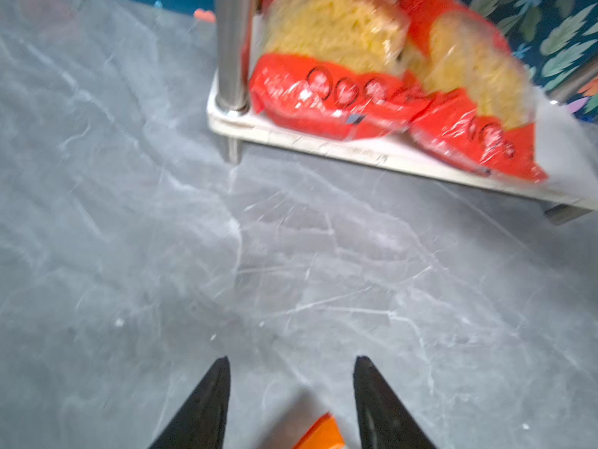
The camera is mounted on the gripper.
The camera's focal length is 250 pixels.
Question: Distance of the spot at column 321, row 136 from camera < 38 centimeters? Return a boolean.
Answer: True

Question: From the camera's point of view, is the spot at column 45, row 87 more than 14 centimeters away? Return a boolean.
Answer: True

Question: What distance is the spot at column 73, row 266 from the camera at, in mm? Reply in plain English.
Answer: Relative to the camera, the spot at column 73, row 266 sits at a depth of 198 millimeters.

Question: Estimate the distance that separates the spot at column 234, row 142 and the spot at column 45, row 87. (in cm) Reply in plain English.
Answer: From the spot at column 234, row 142 to the spot at column 45, row 87 it is 21 centimeters.

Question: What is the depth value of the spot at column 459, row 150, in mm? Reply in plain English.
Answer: Measured from the camera, the spot at column 459, row 150 is 231 millimeters away.

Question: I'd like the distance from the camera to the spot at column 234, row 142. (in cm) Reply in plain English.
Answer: From the viewpoint of this photo, the spot at column 234, row 142 is 25 centimeters away.

